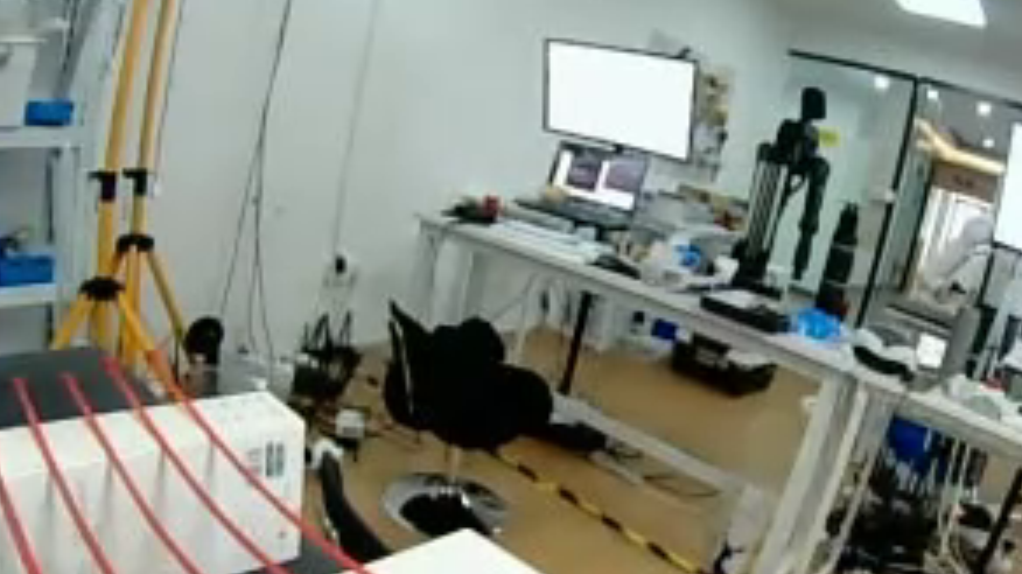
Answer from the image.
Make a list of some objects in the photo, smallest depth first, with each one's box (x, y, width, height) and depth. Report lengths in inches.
black chair: [385, 304, 168, 232]; 76.1 in
computer monitor: [542, 38, 158, 123]; 94.5 in

